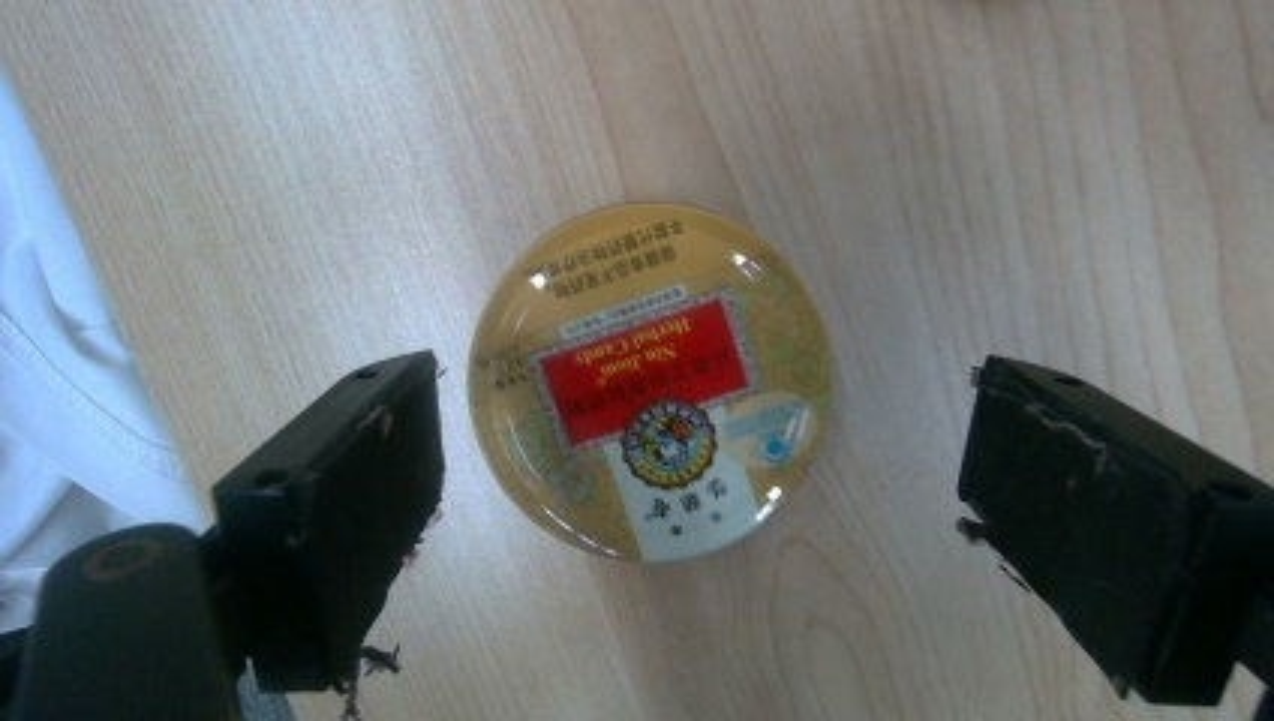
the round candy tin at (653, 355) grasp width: 2.7 in
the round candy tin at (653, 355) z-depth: 4.9 in
